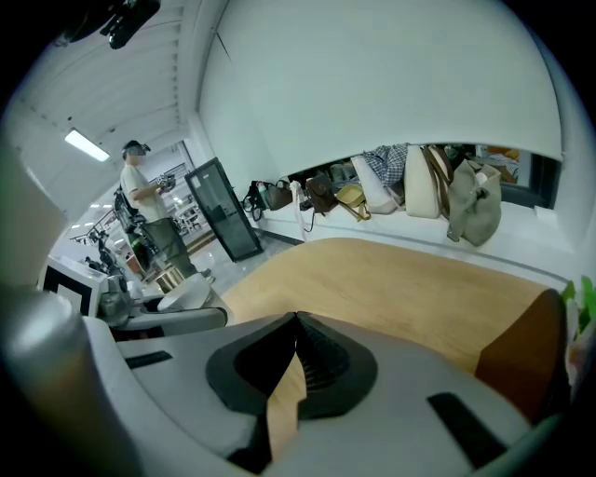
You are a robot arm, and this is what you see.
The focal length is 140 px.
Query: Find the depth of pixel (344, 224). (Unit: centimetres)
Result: 73.7
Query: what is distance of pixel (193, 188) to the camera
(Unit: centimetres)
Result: 115.4
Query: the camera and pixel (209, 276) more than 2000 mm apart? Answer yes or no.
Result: no
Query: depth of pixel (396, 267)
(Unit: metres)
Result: 0.234
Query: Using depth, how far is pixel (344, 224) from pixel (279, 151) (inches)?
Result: 32.3
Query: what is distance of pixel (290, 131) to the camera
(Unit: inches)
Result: 33.5
